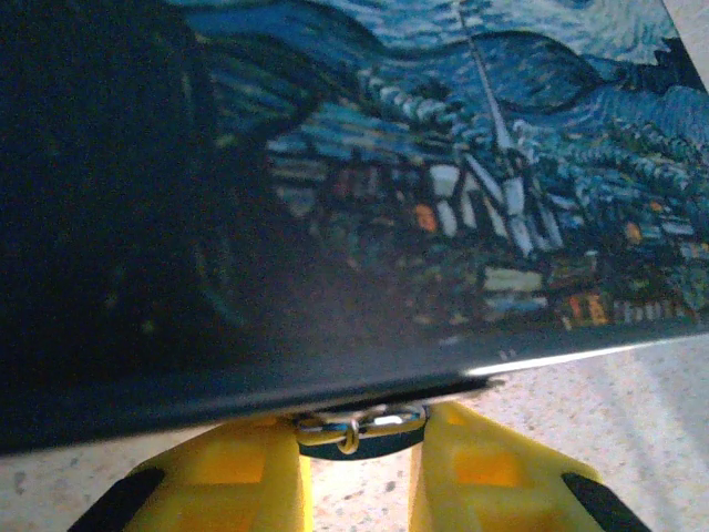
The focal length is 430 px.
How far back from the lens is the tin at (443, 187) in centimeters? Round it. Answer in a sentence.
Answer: I'd say 6 cm.
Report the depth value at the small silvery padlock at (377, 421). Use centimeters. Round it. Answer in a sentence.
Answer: It's roughly 7 cm from the lens.
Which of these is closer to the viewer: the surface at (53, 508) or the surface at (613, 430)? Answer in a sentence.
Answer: The closer one is the surface at (53, 508).
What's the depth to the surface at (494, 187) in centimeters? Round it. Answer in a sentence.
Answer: The surface at (494, 187) sits about 6 cm away.
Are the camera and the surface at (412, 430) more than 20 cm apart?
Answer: no
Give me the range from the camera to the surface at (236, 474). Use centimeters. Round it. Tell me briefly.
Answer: 7 cm, roughly.
